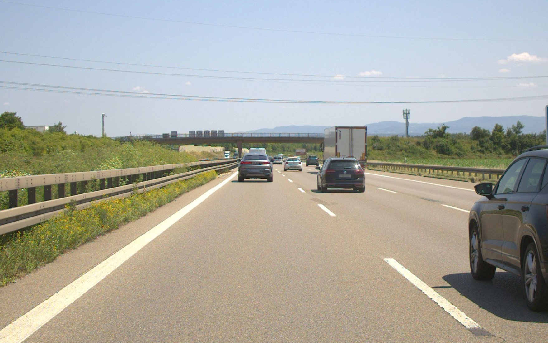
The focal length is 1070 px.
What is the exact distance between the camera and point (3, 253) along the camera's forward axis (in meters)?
13.1

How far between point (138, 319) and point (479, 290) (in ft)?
13.8

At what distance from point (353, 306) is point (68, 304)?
2.83 metres

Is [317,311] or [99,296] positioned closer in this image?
[317,311]

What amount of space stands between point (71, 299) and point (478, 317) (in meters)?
4.10

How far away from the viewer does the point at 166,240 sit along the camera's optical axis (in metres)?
18.5

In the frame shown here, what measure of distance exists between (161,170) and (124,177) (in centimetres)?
1010

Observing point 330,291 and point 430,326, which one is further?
point 330,291

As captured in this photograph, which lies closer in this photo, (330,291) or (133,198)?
(330,291)

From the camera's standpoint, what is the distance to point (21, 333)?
8966mm

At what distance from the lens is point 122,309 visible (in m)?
10.3

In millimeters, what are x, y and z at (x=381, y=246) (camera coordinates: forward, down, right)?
(17620, 1228, 1771)

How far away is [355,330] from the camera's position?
9.22 m

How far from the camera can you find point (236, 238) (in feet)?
62.5

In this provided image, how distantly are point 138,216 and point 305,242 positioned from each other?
6707 mm

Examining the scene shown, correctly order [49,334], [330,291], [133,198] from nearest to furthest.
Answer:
[49,334]
[330,291]
[133,198]

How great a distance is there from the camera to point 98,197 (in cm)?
2173

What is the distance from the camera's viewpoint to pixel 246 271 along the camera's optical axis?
13.8 meters

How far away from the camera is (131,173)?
27857mm

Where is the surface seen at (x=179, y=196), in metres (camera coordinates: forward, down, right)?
(34.20, 0.78, -3.05)

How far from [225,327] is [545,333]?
275cm

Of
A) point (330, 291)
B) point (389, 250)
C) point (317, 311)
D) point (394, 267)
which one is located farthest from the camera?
point (389, 250)

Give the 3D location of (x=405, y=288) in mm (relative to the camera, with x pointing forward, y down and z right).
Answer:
(12095, 1317, 1489)
